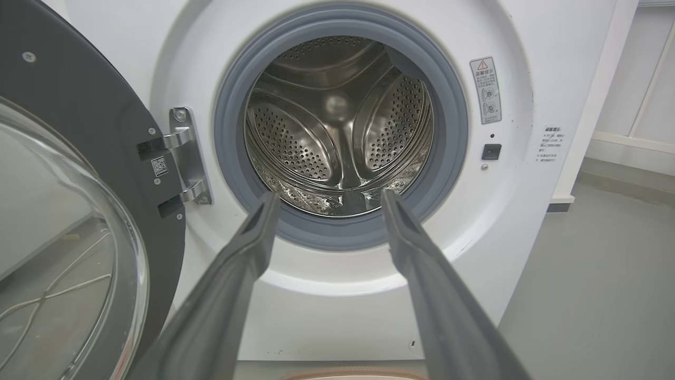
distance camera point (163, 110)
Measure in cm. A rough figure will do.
32 cm
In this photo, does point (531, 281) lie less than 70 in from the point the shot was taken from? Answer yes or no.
yes
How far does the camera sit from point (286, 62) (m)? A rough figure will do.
0.65 m
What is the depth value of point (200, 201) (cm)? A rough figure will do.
39 cm
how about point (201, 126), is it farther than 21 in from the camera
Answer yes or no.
no
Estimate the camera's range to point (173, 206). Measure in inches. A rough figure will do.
13 in
